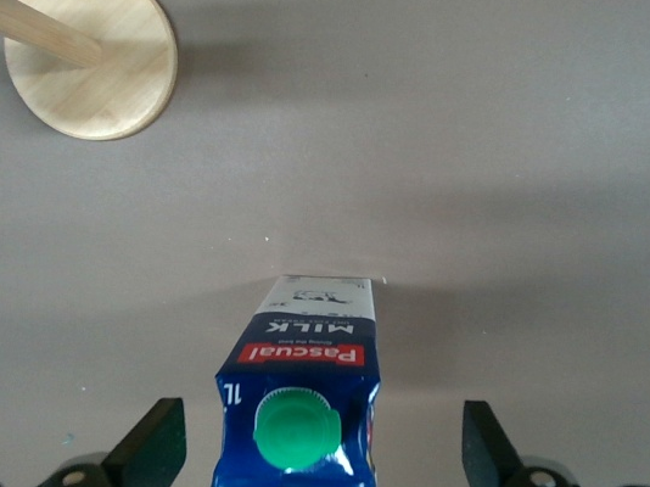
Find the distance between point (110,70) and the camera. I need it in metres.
0.363 m

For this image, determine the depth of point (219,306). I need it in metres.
0.399 m

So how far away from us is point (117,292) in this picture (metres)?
0.403 m

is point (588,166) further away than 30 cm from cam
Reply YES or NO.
YES

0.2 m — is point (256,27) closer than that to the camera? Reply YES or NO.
NO

